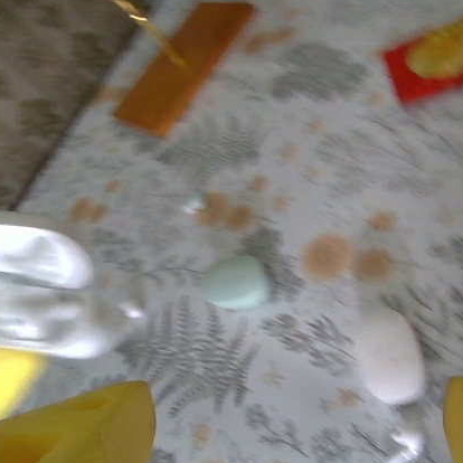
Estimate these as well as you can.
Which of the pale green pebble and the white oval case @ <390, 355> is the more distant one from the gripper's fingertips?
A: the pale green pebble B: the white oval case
A
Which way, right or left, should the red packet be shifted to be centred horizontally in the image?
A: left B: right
A
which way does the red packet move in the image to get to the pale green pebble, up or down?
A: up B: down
B
